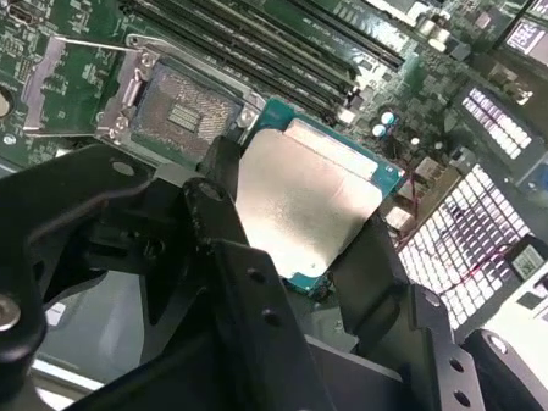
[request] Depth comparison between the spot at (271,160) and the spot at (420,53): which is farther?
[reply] spot at (420,53)
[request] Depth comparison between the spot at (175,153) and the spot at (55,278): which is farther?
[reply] spot at (175,153)
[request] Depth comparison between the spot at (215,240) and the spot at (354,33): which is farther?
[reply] spot at (354,33)
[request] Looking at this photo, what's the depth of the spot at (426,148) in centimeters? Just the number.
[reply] 32.3
